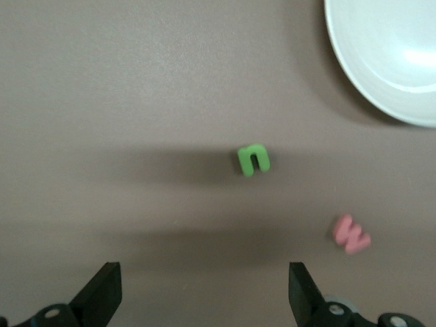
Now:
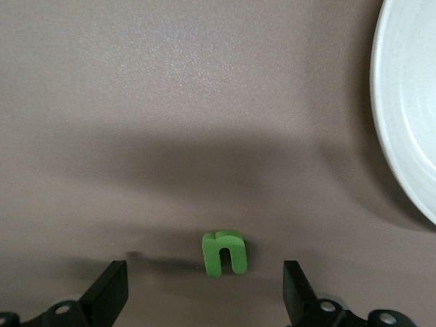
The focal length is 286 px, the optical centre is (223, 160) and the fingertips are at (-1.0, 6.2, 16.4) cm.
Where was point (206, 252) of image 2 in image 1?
[241, 157]
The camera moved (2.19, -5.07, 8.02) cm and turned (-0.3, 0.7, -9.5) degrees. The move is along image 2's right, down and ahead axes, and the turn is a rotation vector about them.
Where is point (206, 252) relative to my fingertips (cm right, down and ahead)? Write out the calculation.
Same point in image 1: (241, 157)
Lens distortion: small
With the camera's turn undone = (241, 157) rotated by (0.3, -0.7, 9.5) degrees = (238, 158)
Disparity in y = 158 - 252 = -94 px
Pixels from centre = 158 - 160 = -2 px
Depth = (focal length * move down - pixels from centre * move ahead) / disparity = (286 * (-5.07) - (-2) * 8.02) / (-94) = (-1450.02 - (-16.04)) / (-94) = -1433.98 / (-94) = 15.3 cm
Right of the camera = (x - centre x) * depth / focal length = (206 - 223) * 15.3 / 286 = -0.9 cm
Down from the camera = (y - centre y) * depth / focal length = (252 - 160) * 15.3 / 286 = 4.9 cm
From the fingertips = (right, down, depth) - fingertips = (-0.9, 4.9, 15.3) - (-1.0, 6.2, 16.4) = (0.1, -1.3, -1.1) cm
Between the fingers? maybe
